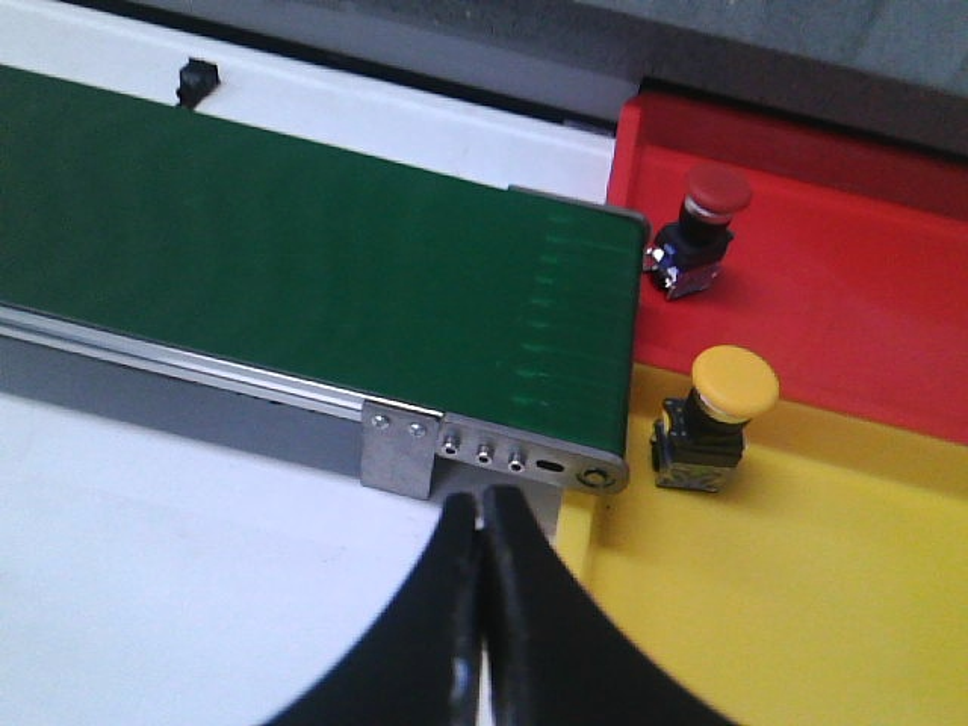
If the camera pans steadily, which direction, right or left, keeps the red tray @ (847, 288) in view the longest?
right
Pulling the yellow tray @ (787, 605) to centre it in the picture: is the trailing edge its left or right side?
right
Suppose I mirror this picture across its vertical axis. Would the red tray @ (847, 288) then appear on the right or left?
left
